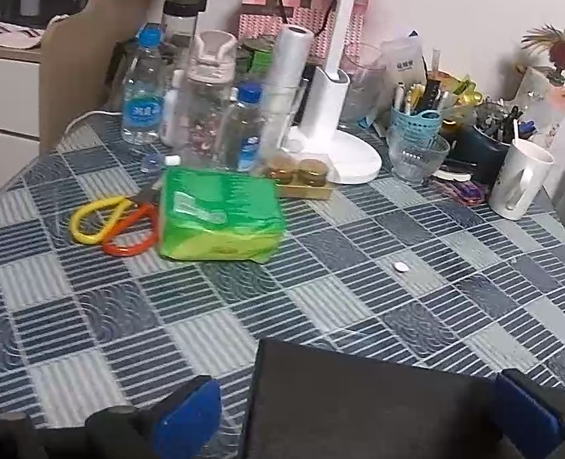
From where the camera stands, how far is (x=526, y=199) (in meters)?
0.757

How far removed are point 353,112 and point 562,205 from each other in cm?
54.9

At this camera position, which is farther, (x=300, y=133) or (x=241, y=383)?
(x=300, y=133)

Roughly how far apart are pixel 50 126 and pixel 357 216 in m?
0.558

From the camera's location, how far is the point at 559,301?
63.0cm

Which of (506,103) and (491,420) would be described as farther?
(506,103)

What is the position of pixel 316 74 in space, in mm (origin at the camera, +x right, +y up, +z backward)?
(50, 251, -790)

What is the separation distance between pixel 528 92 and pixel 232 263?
67.1 centimetres

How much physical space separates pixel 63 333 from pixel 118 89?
514 mm

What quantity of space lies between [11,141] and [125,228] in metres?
0.423

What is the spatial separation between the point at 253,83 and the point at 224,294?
327 mm

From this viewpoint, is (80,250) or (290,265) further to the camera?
(290,265)

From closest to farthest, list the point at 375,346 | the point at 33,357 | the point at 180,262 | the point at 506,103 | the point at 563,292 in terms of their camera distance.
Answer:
the point at 33,357 < the point at 375,346 < the point at 180,262 < the point at 563,292 < the point at 506,103

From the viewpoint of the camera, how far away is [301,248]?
2.020ft

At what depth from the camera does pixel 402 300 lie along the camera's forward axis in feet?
1.879

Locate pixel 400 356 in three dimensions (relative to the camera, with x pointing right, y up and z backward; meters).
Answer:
(0.120, -0.131, -0.497)

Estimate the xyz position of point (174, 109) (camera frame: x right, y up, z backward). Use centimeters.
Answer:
(-15.9, 17.4, -71.0)

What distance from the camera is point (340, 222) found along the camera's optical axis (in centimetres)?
68.0

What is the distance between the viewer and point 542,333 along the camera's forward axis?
1.855 feet

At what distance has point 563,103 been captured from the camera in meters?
0.858

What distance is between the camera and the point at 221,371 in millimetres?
442

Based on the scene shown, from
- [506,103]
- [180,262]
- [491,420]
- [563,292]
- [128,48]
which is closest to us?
[491,420]

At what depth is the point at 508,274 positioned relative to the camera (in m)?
0.657
